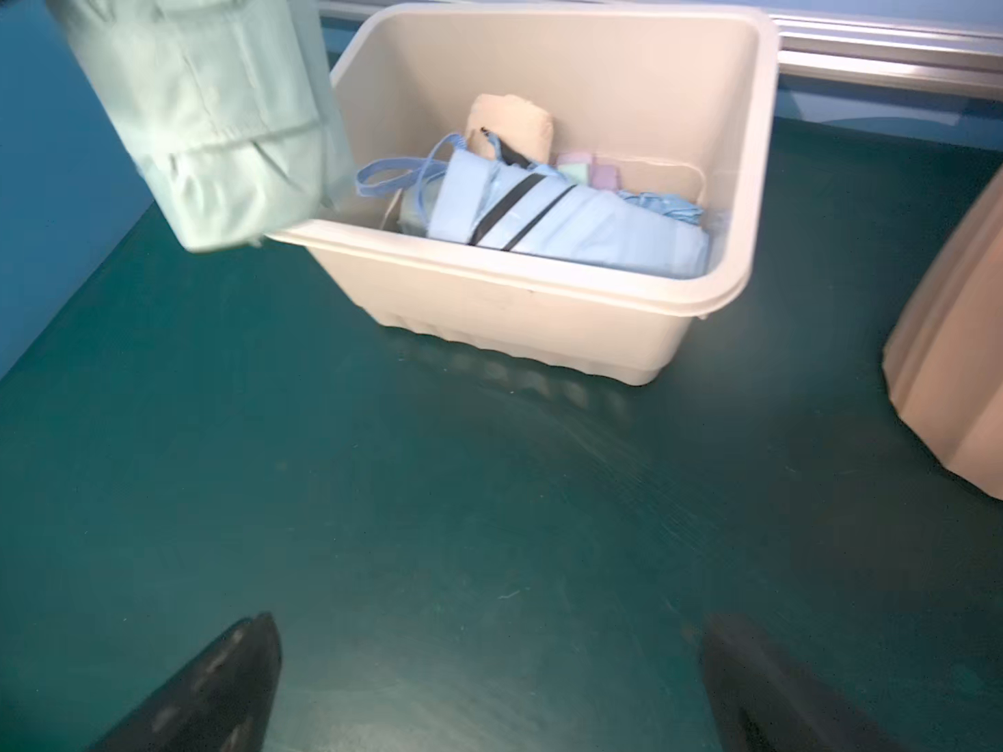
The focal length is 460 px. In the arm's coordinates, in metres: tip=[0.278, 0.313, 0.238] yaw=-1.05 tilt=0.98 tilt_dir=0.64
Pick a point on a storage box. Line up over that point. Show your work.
Storage box: pixel (654, 81)
Going straight down, the gripper lands at: (546, 660)
Gap right in the picture: about 0.105 m
Gap up in the picture: about 0.339 m
Picture right, in the arm's axes = (cos(yaw), sin(yaw)) = (cos(-1.05), sin(-1.05)) = (0.498, -0.867)
Picture up, in the arm's axes = (-sin(yaw), cos(yaw)) = (0.867, 0.498)
Move = gap right * picture right + gap up * picture up = 0.105 * (0.498, -0.867) + 0.339 * (0.867, 0.498) = (0.346, 0.078) m
New position = tip + move = (0.278, 0.313) + (0.346, 0.078) = (0.624, 0.391) m
Distance to move = sqrt(0.346^2 + 0.078^2) = 0.355 m
Already lined up (within 0.02 m)? 0.355 >= 0.02, so no
